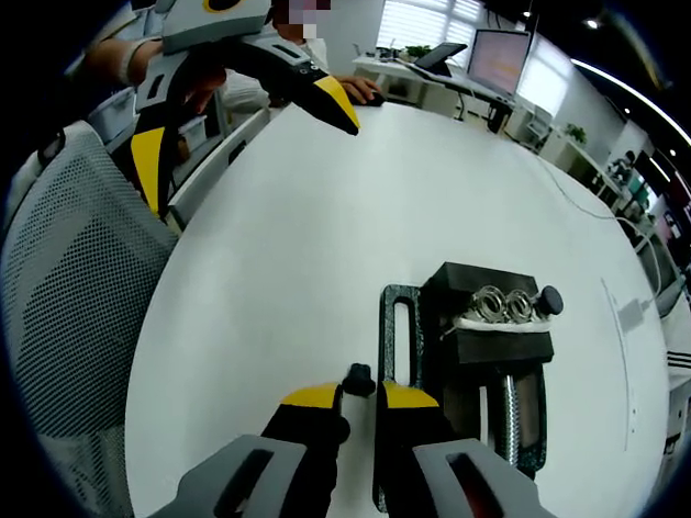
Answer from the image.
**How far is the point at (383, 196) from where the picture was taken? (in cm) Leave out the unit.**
22.4

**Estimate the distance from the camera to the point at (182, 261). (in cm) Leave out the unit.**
16.1

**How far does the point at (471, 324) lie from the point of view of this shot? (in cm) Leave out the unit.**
10.0

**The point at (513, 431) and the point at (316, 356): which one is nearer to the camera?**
point at (513, 431)

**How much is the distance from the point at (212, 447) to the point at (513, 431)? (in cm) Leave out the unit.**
17.1

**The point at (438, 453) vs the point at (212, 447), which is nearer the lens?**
point at (438, 453)

